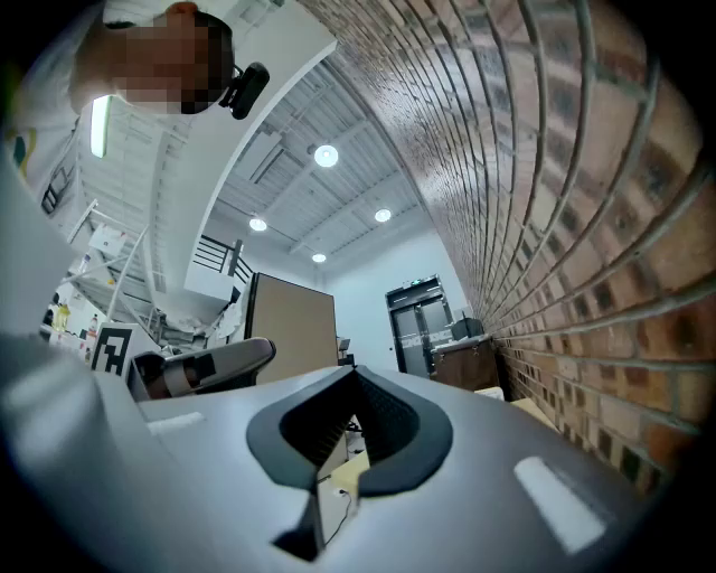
**Question:** What's the depth to the dark double door? Answer "unknown" if you can't see it.
**Answer:** 4.97 metres

**Question:** Distance of the surface at (363, 326) relative to the surface at (253, 224)?
**Answer:** 5.09 metres

